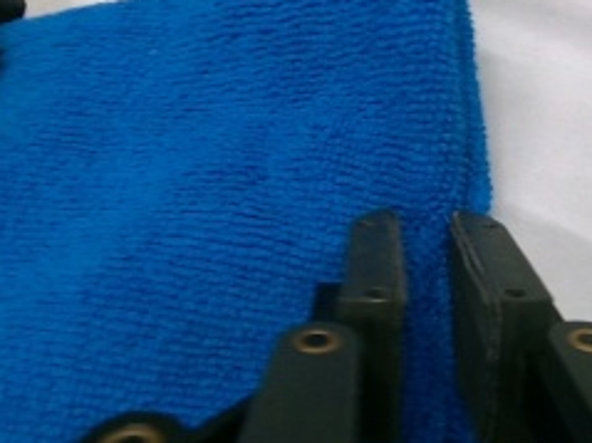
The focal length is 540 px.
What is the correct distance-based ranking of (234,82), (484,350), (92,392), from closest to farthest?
(484,350), (92,392), (234,82)

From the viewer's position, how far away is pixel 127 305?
0.340ft

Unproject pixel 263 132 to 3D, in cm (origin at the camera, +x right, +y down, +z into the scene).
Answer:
(-0.7, -2.0, 12.0)

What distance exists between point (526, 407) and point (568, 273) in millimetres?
47

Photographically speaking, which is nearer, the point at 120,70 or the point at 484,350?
the point at 484,350

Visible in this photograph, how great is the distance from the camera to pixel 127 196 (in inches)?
4.86

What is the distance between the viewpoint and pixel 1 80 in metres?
0.163

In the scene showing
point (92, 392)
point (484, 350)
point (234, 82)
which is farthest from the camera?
point (234, 82)

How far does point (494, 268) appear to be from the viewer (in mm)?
74

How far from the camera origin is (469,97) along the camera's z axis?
111 mm

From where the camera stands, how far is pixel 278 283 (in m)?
0.098

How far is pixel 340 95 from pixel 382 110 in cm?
1.2

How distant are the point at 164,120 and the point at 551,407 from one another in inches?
4.22

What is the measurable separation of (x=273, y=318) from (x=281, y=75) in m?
0.060

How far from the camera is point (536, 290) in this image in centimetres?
6.8

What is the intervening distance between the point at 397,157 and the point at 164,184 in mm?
51

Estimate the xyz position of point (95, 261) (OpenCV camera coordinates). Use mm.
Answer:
(-38, 8, 112)

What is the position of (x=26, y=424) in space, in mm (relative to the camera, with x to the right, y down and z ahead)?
(-45, 35, 99)

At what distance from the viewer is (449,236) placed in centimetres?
9.0

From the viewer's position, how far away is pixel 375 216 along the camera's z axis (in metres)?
0.096

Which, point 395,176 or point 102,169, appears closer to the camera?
point 395,176
